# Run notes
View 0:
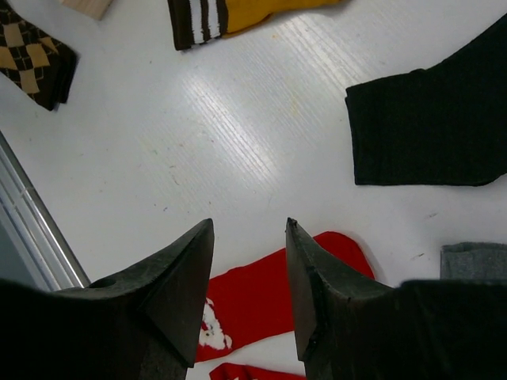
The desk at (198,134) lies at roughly 34.2 centimetres from the camera.
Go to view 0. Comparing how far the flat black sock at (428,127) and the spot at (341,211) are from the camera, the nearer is the flat black sock at (428,127).
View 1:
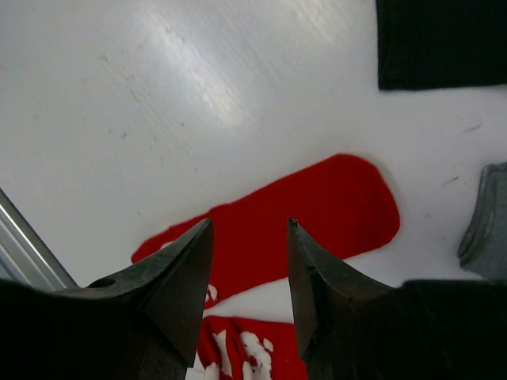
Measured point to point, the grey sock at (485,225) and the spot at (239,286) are 19.5 centimetres apart.
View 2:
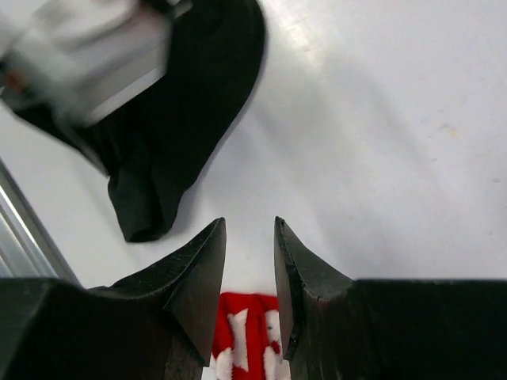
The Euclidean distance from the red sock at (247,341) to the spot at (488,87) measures 25.7 centimetres.
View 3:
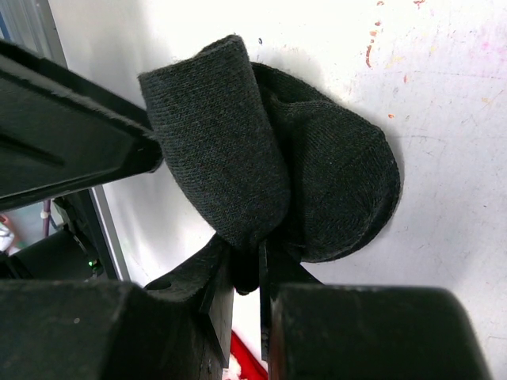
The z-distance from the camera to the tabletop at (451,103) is 9.3 centimetres.
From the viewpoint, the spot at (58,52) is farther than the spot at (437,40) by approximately 13.2 centimetres.
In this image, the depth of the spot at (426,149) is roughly 10.2 centimetres.
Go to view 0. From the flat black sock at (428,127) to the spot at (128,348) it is 25.6 centimetres.
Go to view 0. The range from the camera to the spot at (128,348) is 6.1 centimetres.
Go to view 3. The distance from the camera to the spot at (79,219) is 32.3 centimetres.
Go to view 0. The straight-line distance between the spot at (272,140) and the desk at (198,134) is 8.7 centimetres.
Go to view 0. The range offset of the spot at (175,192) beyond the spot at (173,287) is 27.7 centimetres.
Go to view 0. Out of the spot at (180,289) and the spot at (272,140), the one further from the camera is the spot at (272,140).
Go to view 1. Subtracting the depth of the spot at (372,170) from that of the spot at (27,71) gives 8.1 centimetres.
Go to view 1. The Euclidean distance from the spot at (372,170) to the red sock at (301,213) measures 6.3 centimetres.
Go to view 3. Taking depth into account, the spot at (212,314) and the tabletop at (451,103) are 9.0 centimetres apart.
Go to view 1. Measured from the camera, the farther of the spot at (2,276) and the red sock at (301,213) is the spot at (2,276).
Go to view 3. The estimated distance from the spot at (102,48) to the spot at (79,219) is 20.3 centimetres.
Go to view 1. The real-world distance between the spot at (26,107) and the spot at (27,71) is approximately 3.6 centimetres.
